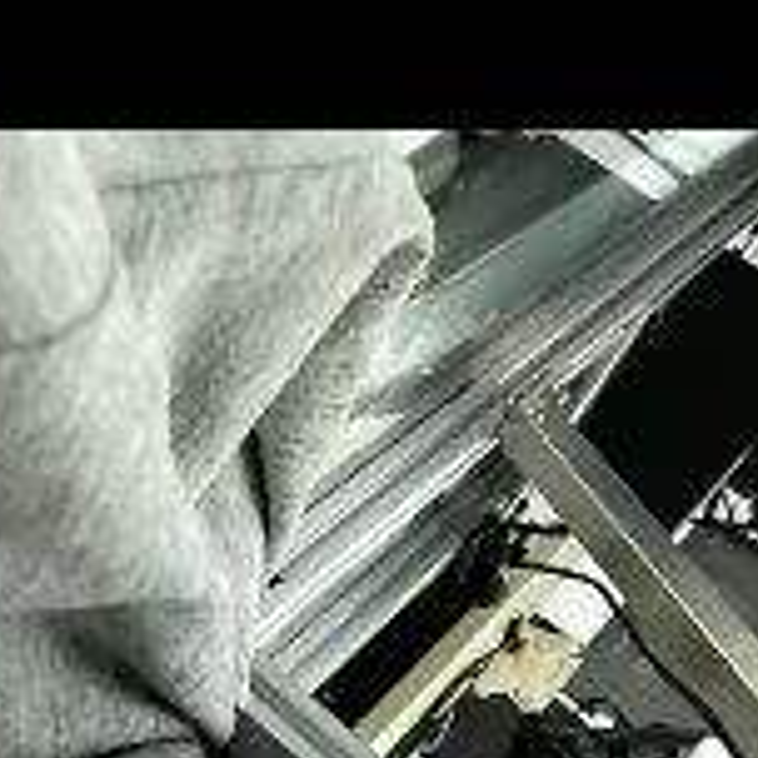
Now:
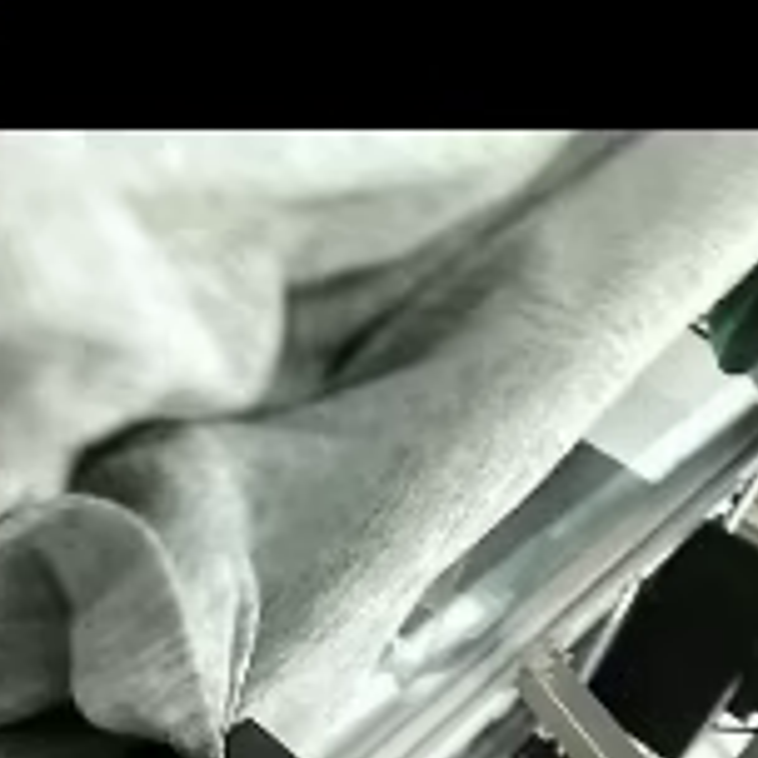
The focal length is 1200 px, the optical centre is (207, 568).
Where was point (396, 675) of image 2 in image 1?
[355, 386]
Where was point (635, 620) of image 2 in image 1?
[631, 370]
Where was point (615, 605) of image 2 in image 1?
[618, 344]
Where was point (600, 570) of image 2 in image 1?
[605, 293]
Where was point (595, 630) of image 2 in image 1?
[591, 373]
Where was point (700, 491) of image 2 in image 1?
[722, 210]
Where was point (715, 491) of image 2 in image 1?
[738, 215]
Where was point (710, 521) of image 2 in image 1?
[729, 251]
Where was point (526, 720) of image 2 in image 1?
[484, 494]
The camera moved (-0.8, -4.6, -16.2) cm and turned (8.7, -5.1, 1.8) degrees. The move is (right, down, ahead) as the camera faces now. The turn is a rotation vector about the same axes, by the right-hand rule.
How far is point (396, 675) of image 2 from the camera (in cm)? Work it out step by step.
Same point in image 1: (355, 386)
Lens distortion: small
With the camera's turn undone = (355, 386) rotated by (-8.7, 5.1, -1.8) degrees = (460, 562)
Parallax in y = 562 - 675 = -113 px
Pixels from centre = 562 - 568 = -6 px
Depth = (focal length * move down - pixels from centre * move ahead) / parallax = (1200 * (-4.6) - (-6) * (-16.2)) / (-113) = (-5520 - 97.2) / (-113) = -5617.2 / (-113) = 49.7 cm
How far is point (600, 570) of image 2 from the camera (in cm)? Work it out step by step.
Same point in image 1: (605, 293)
Lens distortion: small
With the camera's turn undone = (605, 293) rotated by (-8.7, 5.1, -1.8) degrees = (710, 460)
Parallax in x = 710 - 600 = 110 px
Pixels from centre = 710 - 207 = 503 px
Depth = (focal length * move right - pixels from centre * move ahead) / parallax = (1200 * (-0.8) - 503 * (-16.2)) / 110 = (-960 - (-8148.6)) / 110 = 7188.6 / 110 = 65.4 cm
